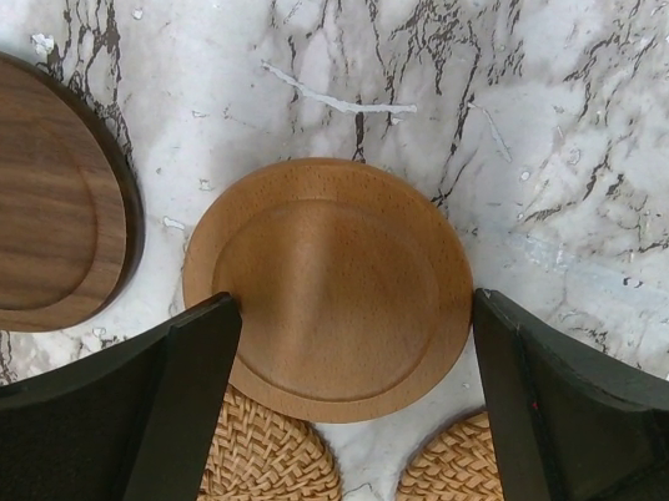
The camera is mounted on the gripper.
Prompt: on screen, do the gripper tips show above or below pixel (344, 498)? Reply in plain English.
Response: The gripper tips appear above pixel (344, 498) in the image.

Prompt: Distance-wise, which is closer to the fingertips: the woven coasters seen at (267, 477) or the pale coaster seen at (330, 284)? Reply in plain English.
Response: The pale coaster — that one's closer.

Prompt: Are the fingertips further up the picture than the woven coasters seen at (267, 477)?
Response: Yes.

